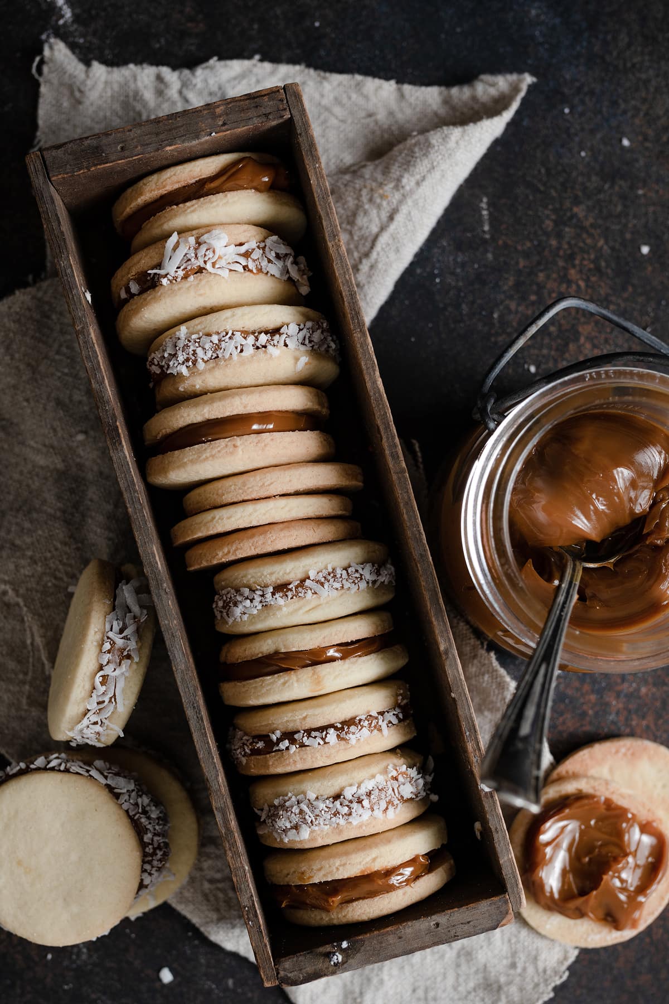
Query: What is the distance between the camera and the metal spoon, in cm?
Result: 33.3 centimetres.
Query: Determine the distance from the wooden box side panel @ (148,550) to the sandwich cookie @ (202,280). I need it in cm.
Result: 9.2 centimetres.
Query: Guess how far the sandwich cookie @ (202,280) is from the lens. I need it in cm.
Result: 37.7 centimetres.
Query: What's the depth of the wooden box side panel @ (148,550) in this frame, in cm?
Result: 38.8 centimetres.
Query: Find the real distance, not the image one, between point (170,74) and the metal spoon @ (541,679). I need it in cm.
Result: 28.7 centimetres.
